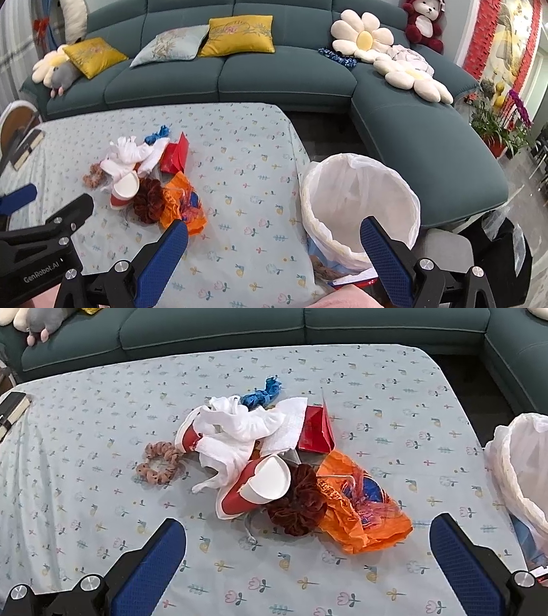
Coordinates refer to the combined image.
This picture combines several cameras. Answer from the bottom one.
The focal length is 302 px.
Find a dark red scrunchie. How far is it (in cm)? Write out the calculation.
Pixel: (293, 504)
Edge pixels: (282, 530), (316, 477)
Apparent span = sqrt((316 - 282)**2 + (530 - 477)**2) = 63 px
Physical span ~ 7.3 cm
Distance = focal length * physical span / apparent span = 302 * 7.3 / 63 = 35.0 cm
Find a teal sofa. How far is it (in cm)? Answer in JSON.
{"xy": [304, 308], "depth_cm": 94.8}
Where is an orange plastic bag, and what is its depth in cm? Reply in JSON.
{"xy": [360, 509], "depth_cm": 34.7}
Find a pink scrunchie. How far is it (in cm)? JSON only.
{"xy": [159, 461], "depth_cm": 42.1}
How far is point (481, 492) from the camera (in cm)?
35.7
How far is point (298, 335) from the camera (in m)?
0.985
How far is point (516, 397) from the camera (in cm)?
79.6
